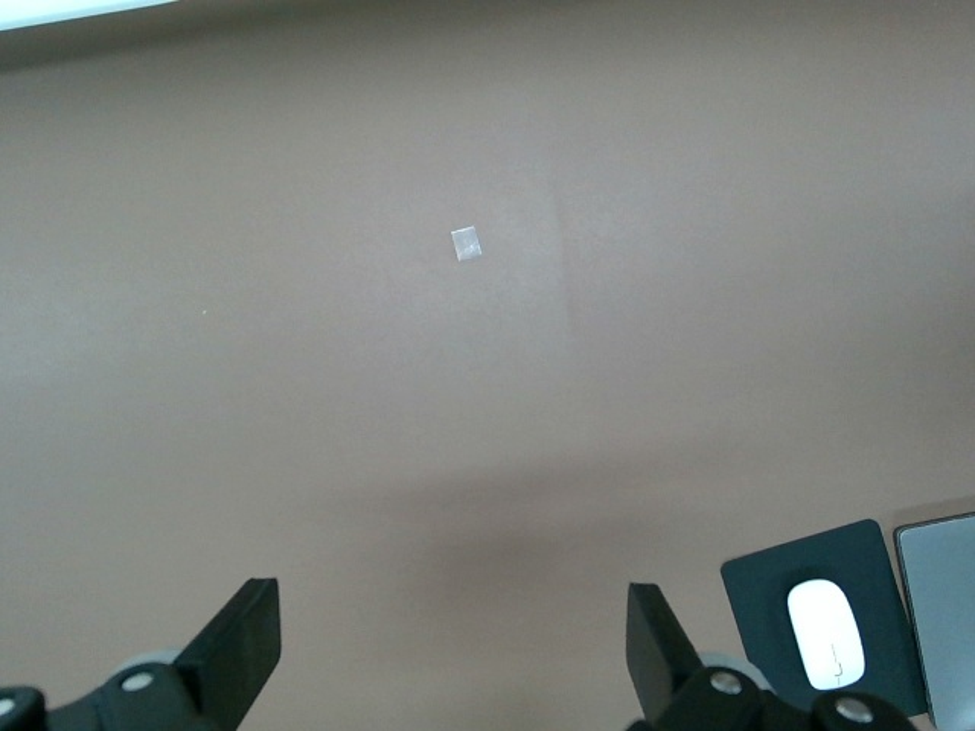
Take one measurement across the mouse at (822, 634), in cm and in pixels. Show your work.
True size: about 5.8 cm
Edge pixels: (797, 641), (856, 625)
Size in pixels = sqrt((856 - 797)^2 + (641 - 625)^2) = 61 px
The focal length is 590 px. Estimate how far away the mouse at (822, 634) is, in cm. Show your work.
Depth = focal length * true size / size in pixels = 590 * 5.8 / 61 = 56.1 cm
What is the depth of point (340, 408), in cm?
60.3
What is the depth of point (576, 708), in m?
0.607
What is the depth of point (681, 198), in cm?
57.4
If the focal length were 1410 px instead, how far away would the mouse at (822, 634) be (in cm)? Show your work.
Depth = focal length * true size / size in pixels = 1410 * 5.8 / 61 = 134.1 cm
